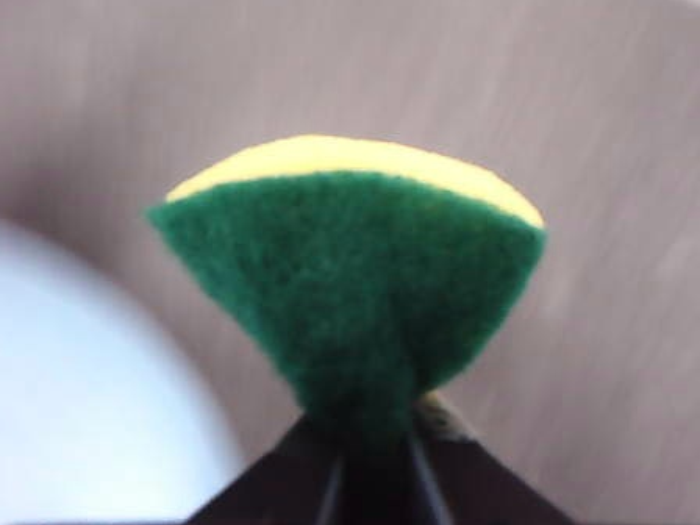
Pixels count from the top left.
Between the plate at (5, 399) and pixel (325, 430), which is nearer the lens? Format: JSON
Answer:
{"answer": "pixel (325, 430)"}
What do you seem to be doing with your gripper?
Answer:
Holding a sponge, perhaps to wipe or clean
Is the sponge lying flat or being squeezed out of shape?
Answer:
It is being squeezed at one end, so it fans out at the other.
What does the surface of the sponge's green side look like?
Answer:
It looks rough and fibrous, like a scouring pad.
